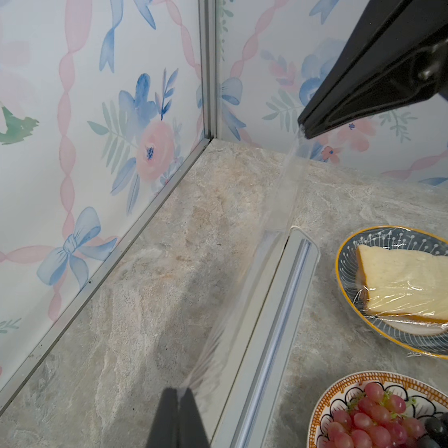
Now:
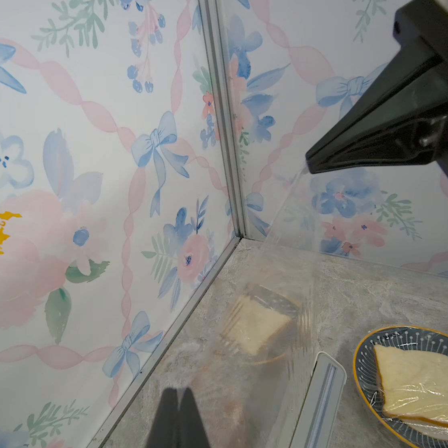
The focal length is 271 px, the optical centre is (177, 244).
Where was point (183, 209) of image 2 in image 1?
[146, 77]
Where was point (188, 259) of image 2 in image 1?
[150, 151]
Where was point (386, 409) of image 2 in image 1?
[369, 307]
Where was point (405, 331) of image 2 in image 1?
[389, 232]
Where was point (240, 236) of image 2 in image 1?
[210, 138]
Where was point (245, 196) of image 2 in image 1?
[221, 82]
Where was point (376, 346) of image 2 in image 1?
[360, 246]
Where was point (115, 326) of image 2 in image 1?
[53, 220]
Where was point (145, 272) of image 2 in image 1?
[94, 153]
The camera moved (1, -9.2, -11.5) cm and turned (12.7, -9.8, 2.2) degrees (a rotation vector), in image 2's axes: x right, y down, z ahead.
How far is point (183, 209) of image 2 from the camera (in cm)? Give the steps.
Match in image 1: (146, 77)
Lens distortion: small, but non-square pixels can throw off triangulation
Depth by eye ~ 68.0 cm
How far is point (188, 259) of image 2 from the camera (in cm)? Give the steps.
Match in image 1: (150, 151)
Lens distortion: small, but non-square pixels can throw off triangulation
Depth by eye ~ 72.8 cm
